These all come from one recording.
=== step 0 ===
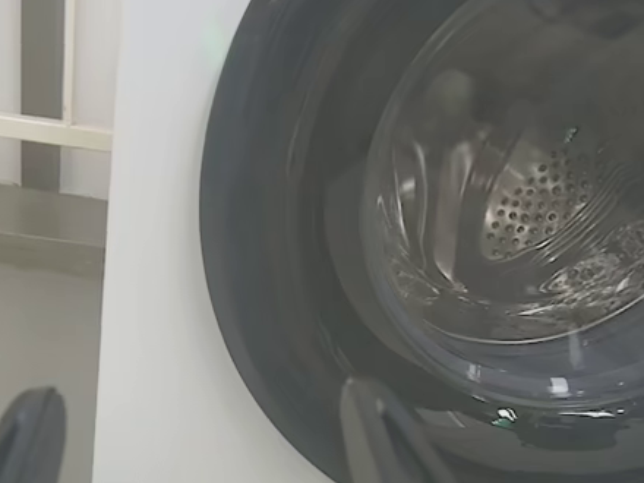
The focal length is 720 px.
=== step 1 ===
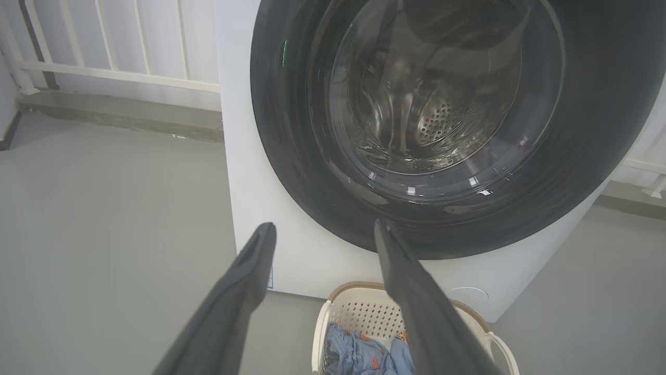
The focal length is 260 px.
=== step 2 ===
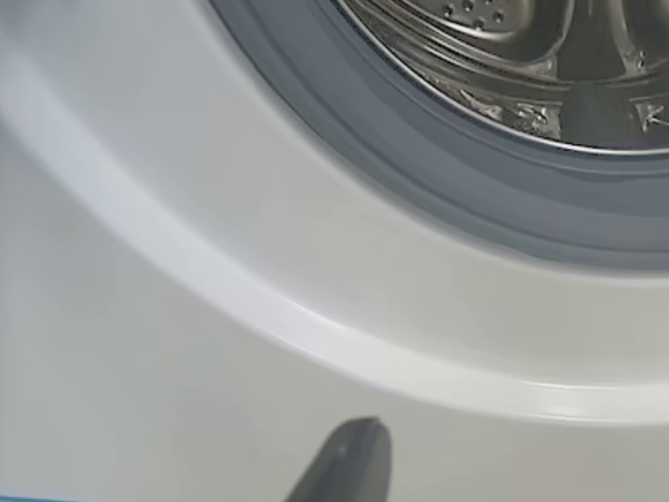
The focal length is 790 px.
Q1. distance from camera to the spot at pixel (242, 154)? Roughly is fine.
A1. About 32 cm.

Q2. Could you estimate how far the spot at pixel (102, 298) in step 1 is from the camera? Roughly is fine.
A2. Depth: 54 cm.

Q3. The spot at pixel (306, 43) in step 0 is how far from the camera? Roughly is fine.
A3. Close to 40 cm.

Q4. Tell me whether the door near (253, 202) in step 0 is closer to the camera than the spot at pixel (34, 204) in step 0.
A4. yep

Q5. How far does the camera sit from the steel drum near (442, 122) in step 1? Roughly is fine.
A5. The depth is 40 cm.

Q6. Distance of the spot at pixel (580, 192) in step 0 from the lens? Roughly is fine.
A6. It's about 52 cm away.

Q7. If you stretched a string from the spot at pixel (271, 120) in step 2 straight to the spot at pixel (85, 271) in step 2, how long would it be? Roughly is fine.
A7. 9 cm

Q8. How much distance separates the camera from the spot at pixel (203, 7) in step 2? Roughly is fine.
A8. Its depth is about 29 cm.

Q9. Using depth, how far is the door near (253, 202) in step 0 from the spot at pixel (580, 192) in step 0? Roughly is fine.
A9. 24 cm

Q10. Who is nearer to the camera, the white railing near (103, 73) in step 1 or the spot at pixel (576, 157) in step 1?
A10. The spot at pixel (576, 157) in step 1, by the look of it.

